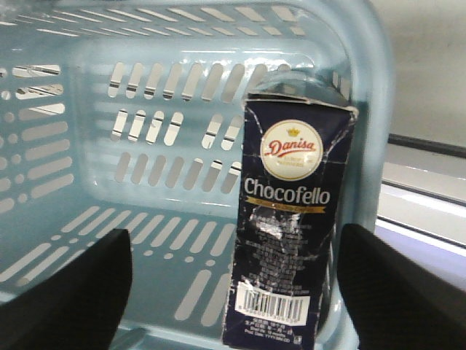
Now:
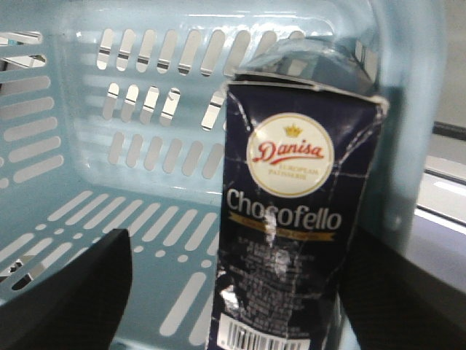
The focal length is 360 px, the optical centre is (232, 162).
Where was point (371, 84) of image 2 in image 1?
[346, 100]
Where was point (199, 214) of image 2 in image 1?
[200, 222]
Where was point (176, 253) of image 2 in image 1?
[183, 255]
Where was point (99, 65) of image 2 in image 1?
[110, 93]
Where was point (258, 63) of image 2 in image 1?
[265, 86]
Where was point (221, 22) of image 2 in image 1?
[220, 57]
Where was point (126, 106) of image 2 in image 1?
[133, 129]
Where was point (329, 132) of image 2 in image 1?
[318, 132]
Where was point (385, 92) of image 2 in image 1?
[356, 105]
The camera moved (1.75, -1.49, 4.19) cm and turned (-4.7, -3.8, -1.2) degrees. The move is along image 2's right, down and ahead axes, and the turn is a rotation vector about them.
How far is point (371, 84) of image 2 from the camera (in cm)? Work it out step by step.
Match in image 1: (346, 100)
Lens distortion: small
Without the rotation = (346, 100) rotated by (4.7, 3.8, 1.2) degrees = (377, 70)
Disparity in y = 70 - 84 = -14 px
Pixels from centre = 70 - 162 = -92 px
Depth = (focal length * move down - pixels from centre * move ahead) / disparity = (360 * (-1.49) - (-92) * 4.19) / (-14) = (-536.4 - (-385.48)) / (-14) = -150.92 / (-14) = 10.8 cm
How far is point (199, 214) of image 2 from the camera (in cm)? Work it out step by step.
Match in image 1: (200, 222)
Lens distortion: small
Without the rotation = (200, 222) rotated by (4.7, 3.8, 1.2) degrees = (223, 191)
Disparity in x = 223 - 199 = 24 px
Pixels from centre = 223 - 232 = -9 px
Depth = (focal length * move right - pixels from centre * move ahead) / disparity = (360 * 1.75 - (-9) * 4.19) / 24 = (630 - (-37.71)) / 24 = 667.71 / 24 = 27.8 cm
